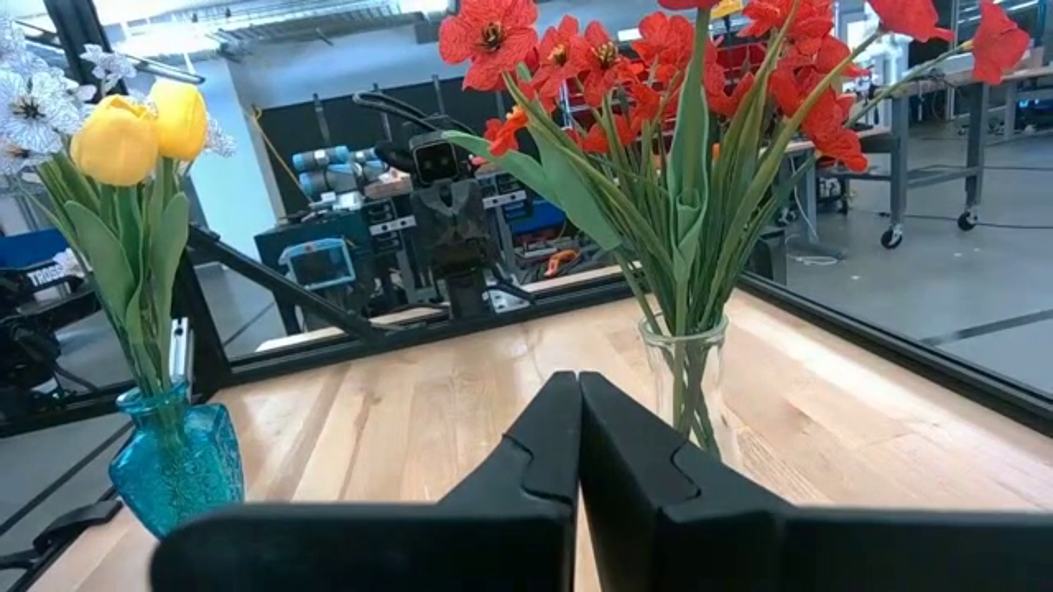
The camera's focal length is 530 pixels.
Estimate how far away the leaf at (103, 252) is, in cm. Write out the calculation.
Physical size ≈ 6.4 cm
Opposite edges: (86, 208), (126, 309)
Size in the image = √((126 - 86)² + (309 - 208)²) = 109 px
Distance = focal length · physical size / size in the image = 530 · 6.4 / 109 = 31.1 cm
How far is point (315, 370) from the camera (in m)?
0.713
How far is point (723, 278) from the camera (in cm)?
25.0
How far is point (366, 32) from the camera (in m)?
4.121
